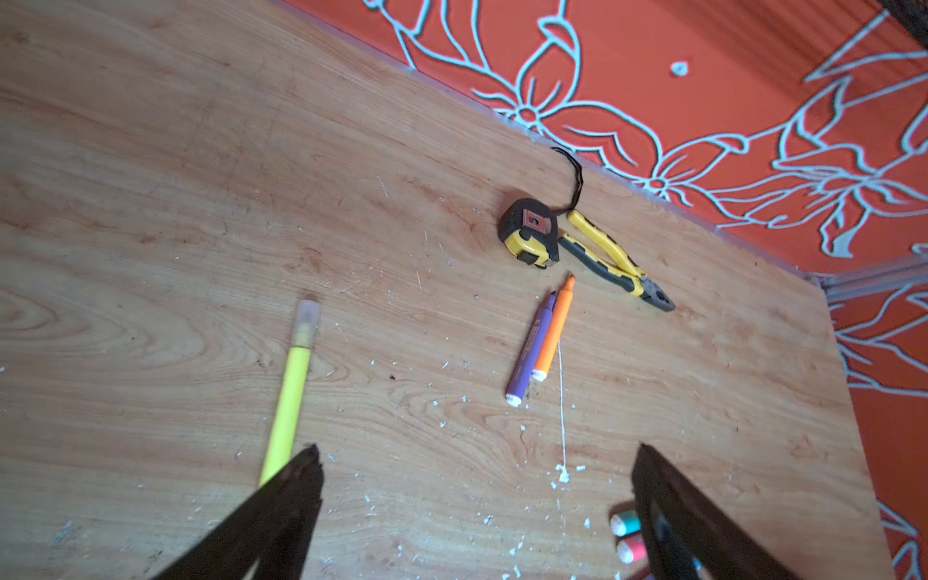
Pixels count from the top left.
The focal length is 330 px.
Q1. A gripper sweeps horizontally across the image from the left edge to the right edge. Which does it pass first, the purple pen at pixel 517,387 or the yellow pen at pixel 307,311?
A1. the yellow pen

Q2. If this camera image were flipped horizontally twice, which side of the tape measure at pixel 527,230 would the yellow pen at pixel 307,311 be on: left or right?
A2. left

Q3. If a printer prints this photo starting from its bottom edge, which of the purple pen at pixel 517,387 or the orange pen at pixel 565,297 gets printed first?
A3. the purple pen

